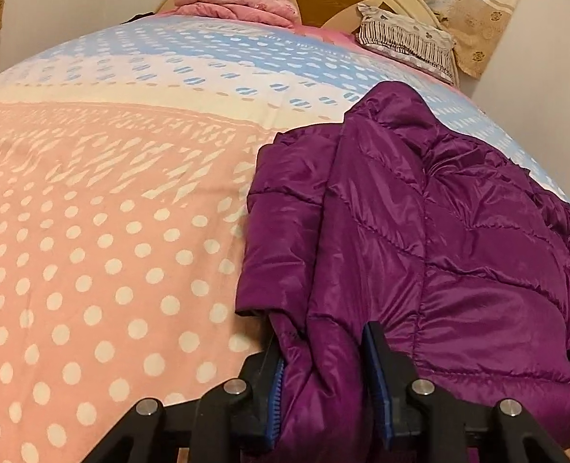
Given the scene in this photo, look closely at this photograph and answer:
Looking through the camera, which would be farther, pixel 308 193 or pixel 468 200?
pixel 468 200

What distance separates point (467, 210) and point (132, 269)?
0.685 ft

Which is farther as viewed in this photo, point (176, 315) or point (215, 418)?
point (176, 315)

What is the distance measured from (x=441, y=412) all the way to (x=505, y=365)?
8.2cm

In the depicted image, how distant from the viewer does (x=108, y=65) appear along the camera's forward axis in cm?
36.5

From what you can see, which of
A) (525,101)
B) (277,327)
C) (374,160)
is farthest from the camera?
(525,101)

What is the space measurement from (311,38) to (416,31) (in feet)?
2.420

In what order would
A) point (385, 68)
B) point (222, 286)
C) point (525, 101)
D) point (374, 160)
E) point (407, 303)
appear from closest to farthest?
point (407, 303) → point (222, 286) → point (374, 160) → point (385, 68) → point (525, 101)

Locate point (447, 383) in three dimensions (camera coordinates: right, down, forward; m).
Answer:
(0.067, 0.064, 0.100)

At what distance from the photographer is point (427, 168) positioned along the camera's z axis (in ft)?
0.674

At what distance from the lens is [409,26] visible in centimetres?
122.0

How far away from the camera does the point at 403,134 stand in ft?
0.678

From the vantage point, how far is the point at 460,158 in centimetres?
20.8

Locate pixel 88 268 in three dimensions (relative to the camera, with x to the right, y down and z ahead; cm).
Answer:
(-10.5, 1.8, 13.2)

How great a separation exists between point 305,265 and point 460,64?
196.3 centimetres

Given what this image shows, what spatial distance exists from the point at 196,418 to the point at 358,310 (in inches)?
2.89

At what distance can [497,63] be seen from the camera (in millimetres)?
1320

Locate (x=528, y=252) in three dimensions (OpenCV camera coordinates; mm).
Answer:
(158, 11, 146)

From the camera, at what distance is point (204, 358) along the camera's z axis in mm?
117

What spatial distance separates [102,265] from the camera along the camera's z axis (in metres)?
0.136

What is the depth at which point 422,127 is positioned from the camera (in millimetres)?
215

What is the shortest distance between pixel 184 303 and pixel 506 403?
0.136m

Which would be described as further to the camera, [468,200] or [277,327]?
[468,200]
